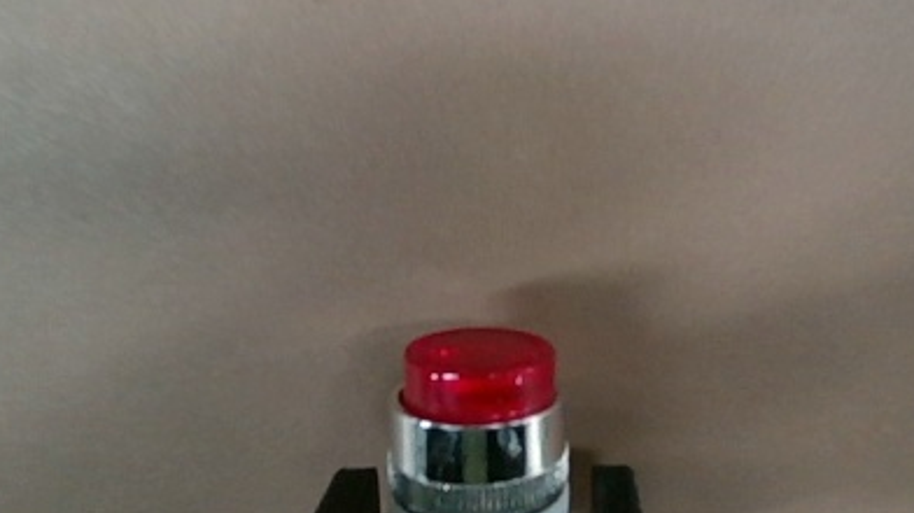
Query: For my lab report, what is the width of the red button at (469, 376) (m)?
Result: 0.022 m
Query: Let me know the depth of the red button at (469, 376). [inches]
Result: 5.2 in
